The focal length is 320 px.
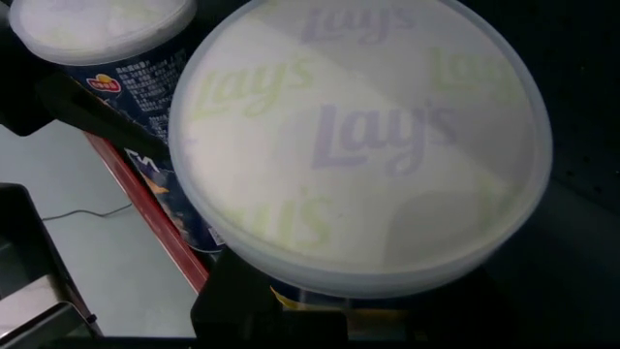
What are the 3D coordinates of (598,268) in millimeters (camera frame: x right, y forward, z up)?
(232, 253, -74)

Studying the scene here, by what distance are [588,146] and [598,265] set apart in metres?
0.097

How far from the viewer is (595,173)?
27.5 cm

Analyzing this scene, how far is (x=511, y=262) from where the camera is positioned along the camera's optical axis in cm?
25.9

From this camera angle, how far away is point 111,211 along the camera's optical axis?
54.59 inches

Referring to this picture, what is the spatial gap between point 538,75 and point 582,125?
0.055 meters

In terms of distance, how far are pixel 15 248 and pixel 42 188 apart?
1.311 metres

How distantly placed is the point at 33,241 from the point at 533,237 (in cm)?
63.9

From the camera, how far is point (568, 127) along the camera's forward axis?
270 millimetres

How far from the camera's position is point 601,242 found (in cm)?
26.6

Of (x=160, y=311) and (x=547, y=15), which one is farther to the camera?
(x=160, y=311)

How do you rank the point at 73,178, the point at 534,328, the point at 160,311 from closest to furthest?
the point at 534,328 → the point at 160,311 → the point at 73,178

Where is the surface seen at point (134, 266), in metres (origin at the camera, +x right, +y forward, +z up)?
(-0.686, 1.254, -0.357)

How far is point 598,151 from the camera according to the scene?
0.265 meters

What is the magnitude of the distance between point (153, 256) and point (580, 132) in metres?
1.349

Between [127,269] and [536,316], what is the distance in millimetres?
1370

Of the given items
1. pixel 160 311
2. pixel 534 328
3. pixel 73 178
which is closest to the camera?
pixel 534 328

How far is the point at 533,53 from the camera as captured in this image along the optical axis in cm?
25.8

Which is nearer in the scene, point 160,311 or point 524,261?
point 524,261

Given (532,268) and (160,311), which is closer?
(532,268)

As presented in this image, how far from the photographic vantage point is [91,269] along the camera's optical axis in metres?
1.269

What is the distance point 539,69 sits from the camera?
0.857 ft

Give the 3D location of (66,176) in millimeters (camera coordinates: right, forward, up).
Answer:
(-1154, 1514, -5)
